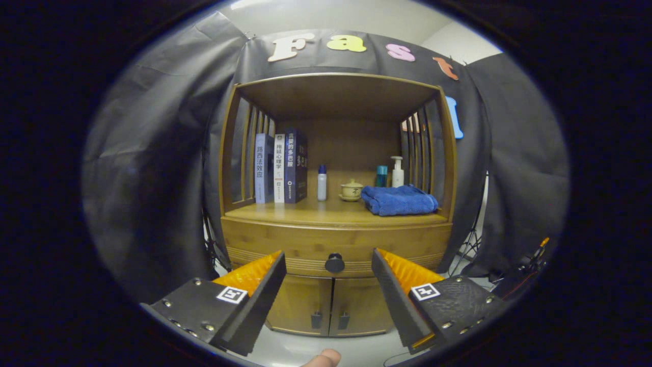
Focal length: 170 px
[INFO] more distant of pixel (286, 152) / pixel (209, 233): pixel (209, 233)
[INFO] closer to viewer the countertop at (305, 214) vs pixel (291, 229): pixel (291, 229)
[INFO] pixel (444, 151) compared to pixel (301, 150), nearer: pixel (444, 151)
[INFO] viewer distance to the drawer at (336, 244): 31.1 centimetres
